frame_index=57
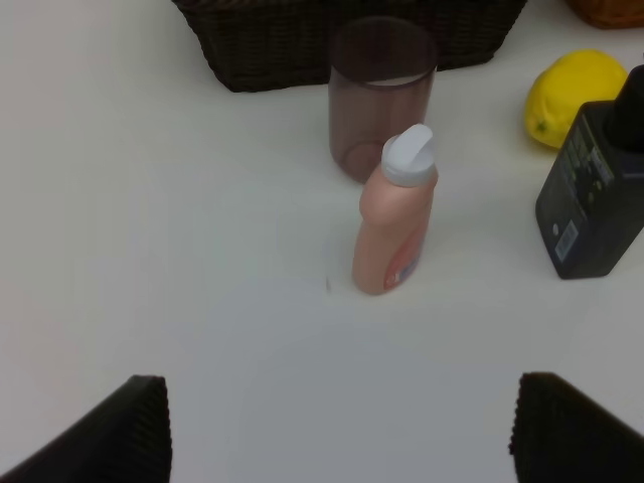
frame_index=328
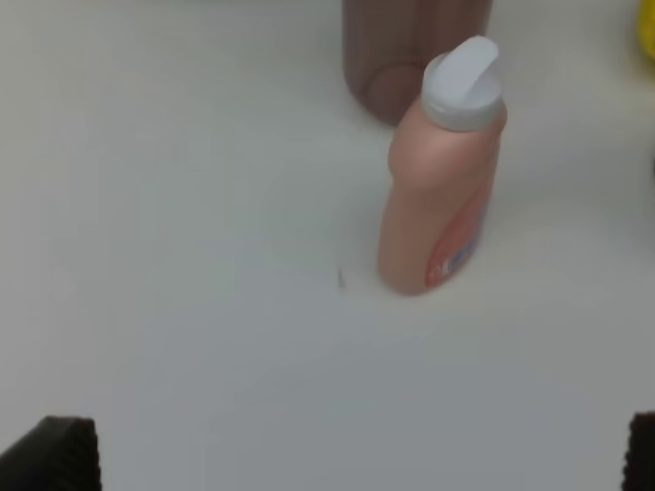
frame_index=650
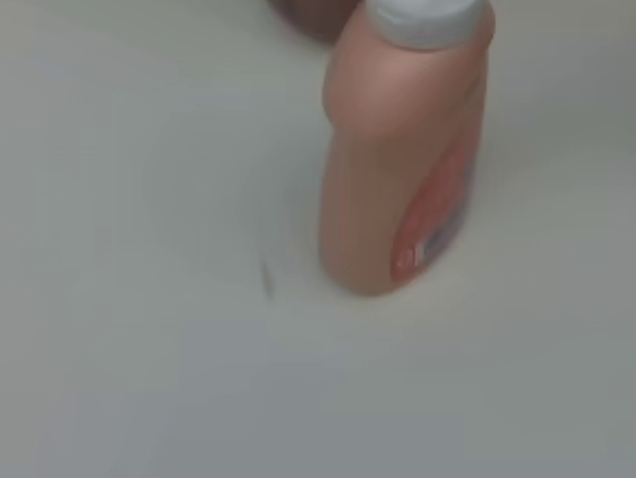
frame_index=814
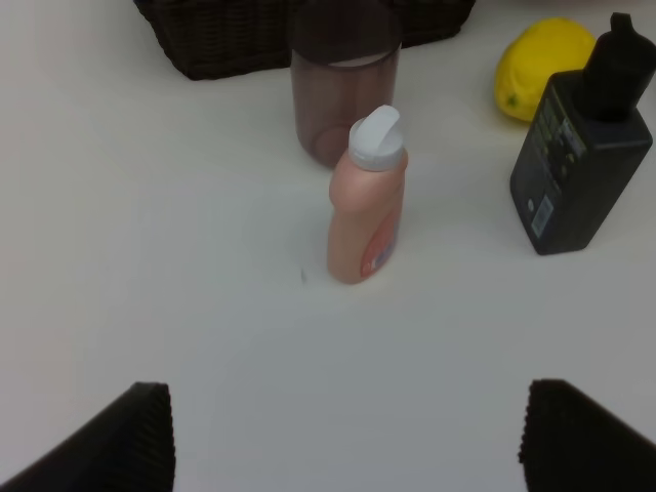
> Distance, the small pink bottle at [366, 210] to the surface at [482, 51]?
Estimated: 0.227 meters.
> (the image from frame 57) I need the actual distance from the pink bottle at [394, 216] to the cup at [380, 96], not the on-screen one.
Close to 0.075 meters.
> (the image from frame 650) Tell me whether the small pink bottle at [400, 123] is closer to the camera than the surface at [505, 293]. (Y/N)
Y
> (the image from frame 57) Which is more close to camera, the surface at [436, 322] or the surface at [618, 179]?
That's the surface at [618, 179].
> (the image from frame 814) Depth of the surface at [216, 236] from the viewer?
About 0.367 meters from the camera.
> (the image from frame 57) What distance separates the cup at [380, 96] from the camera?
Looks like 0.337 meters.
